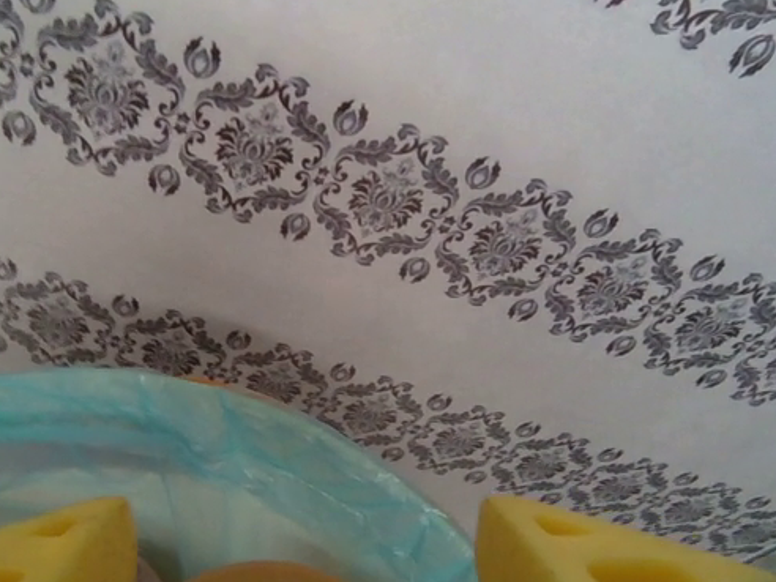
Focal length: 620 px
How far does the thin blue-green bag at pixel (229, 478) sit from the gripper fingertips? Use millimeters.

About 137 millimeters straight-line.

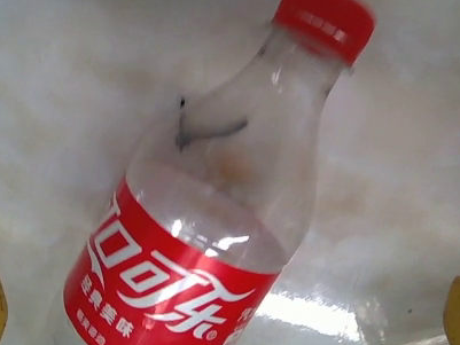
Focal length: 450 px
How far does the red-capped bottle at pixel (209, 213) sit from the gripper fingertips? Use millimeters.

About 38 millimeters straight-line.

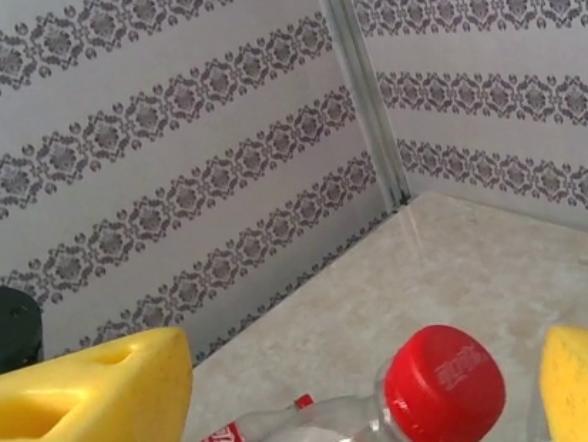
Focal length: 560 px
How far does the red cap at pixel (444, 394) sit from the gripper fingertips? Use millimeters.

About 54 millimeters straight-line.

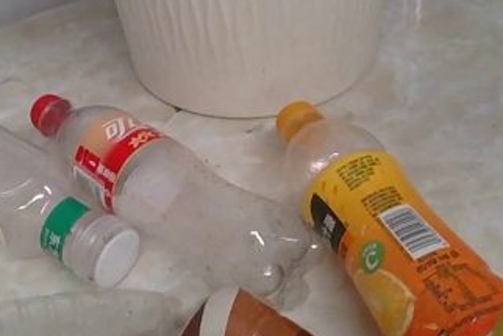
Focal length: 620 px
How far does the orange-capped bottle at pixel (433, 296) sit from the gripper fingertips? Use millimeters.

About 213 millimeters straight-line.

